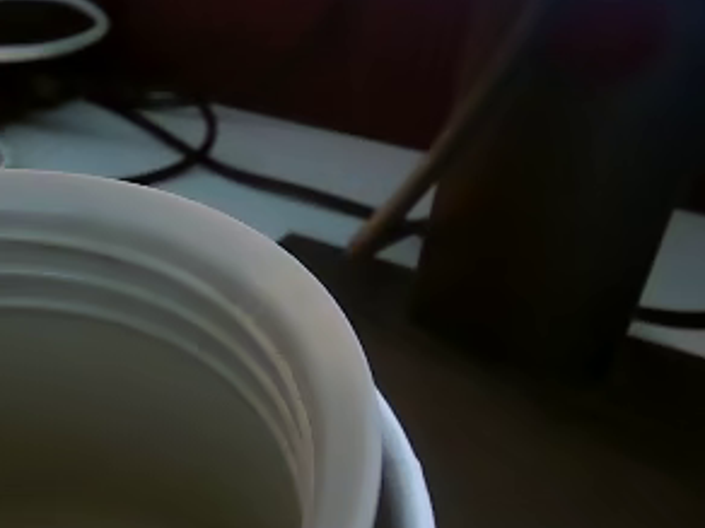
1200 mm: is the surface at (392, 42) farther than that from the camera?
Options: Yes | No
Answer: No
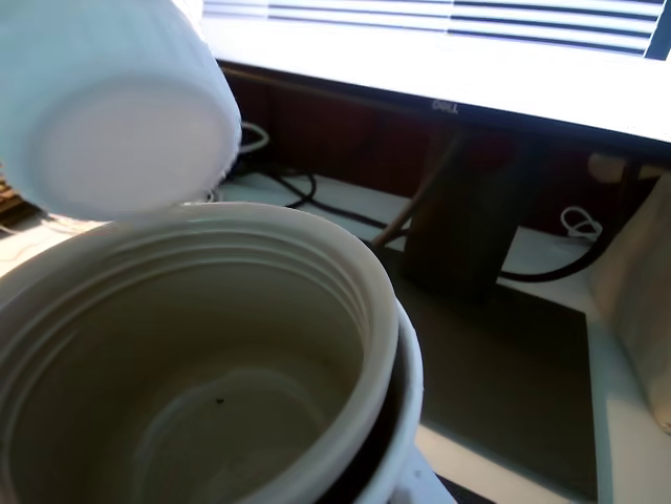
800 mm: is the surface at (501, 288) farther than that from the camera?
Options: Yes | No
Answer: No
